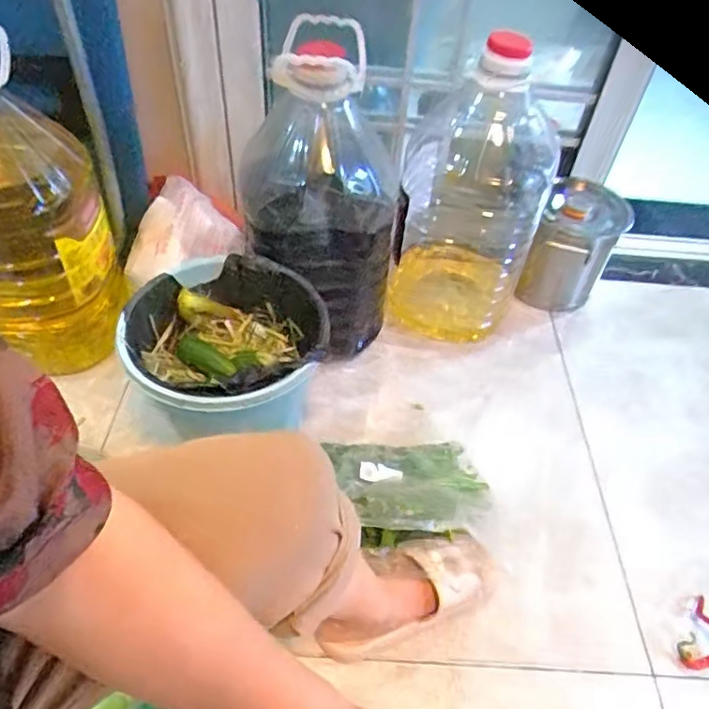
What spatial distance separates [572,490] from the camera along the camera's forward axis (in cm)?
88.2

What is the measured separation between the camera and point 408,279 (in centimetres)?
113.2

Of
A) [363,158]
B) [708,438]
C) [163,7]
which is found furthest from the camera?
[163,7]

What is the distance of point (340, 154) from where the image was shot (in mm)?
878

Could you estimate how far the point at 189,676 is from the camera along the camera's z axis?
309 mm

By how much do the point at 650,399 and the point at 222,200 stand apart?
0.928 metres

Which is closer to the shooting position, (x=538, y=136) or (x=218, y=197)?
(x=538, y=136)

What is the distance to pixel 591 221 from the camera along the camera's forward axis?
1.059m

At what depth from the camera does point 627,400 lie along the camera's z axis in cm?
102.1

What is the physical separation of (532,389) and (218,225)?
674 mm

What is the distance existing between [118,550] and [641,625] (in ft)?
2.398

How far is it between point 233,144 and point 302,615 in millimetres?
973

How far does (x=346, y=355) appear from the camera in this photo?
1024 mm

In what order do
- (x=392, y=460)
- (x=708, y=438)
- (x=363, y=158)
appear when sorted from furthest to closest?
1. (x=708, y=438)
2. (x=363, y=158)
3. (x=392, y=460)

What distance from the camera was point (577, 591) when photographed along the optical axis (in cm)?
78.3

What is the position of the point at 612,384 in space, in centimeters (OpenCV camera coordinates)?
(47.9, 5.5, 104.2)

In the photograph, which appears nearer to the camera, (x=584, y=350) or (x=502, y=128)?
(x=502, y=128)

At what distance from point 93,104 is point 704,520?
121.6 cm

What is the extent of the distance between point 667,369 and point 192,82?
1075 millimetres

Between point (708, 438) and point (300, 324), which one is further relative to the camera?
point (708, 438)

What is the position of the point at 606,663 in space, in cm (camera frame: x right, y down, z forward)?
(32.5, 39.9, 72.5)

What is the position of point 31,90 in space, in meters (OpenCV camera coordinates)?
(-0.558, -0.456, 0.970)

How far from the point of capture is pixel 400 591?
676 millimetres
